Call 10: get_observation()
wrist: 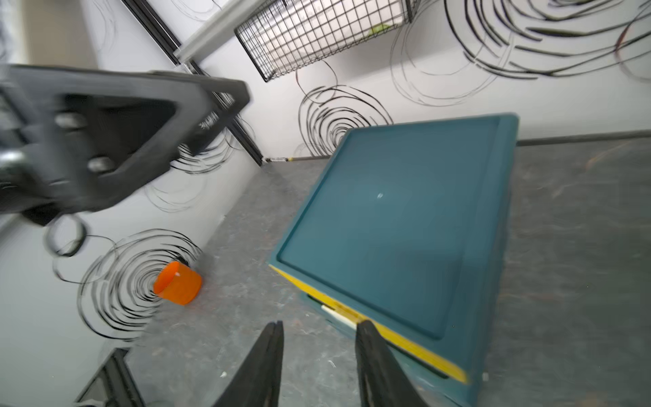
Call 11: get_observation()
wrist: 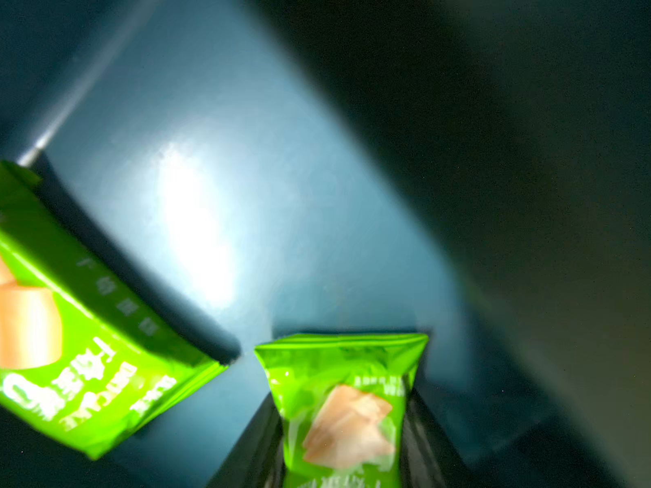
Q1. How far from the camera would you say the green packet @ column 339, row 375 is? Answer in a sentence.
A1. The camera is 0.076 meters from the green packet @ column 339, row 375.

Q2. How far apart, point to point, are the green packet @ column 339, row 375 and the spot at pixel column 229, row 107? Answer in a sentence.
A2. My estimate is 0.075 meters.

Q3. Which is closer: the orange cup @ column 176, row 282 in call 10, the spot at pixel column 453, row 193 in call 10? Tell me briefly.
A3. The spot at pixel column 453, row 193 in call 10.

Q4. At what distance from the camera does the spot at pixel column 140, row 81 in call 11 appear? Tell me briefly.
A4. Maybe 0.076 meters.

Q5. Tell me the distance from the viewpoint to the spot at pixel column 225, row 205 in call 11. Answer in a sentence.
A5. I'd estimate 0.083 meters.

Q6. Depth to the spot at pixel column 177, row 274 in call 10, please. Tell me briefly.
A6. 0.587 meters or so.

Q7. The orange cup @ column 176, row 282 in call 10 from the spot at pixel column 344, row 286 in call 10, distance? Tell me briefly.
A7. Somewhere around 0.567 meters.

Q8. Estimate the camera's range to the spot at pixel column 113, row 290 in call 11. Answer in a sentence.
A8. Its depth is about 0.085 meters.

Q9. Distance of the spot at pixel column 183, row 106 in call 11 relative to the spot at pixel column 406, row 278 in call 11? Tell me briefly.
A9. approx 0.080 meters

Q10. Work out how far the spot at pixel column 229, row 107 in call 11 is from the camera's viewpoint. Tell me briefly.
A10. Looks like 0.077 meters.

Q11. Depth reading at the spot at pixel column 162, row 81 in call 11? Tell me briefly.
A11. Somewhere near 0.076 meters.

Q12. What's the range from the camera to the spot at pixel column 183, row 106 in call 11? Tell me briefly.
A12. Looks like 0.077 meters.

